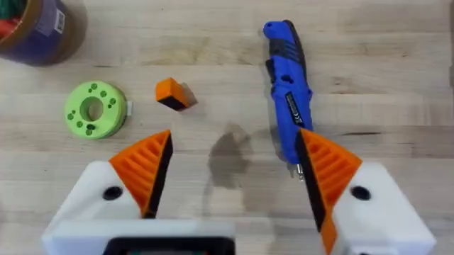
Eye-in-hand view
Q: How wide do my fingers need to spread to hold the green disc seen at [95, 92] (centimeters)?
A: 9.1 cm
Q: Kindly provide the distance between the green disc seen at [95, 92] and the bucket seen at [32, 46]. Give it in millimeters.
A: 97 mm
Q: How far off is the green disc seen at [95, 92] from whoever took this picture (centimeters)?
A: 38.8 cm
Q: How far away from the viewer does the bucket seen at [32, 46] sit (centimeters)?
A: 35.5 cm
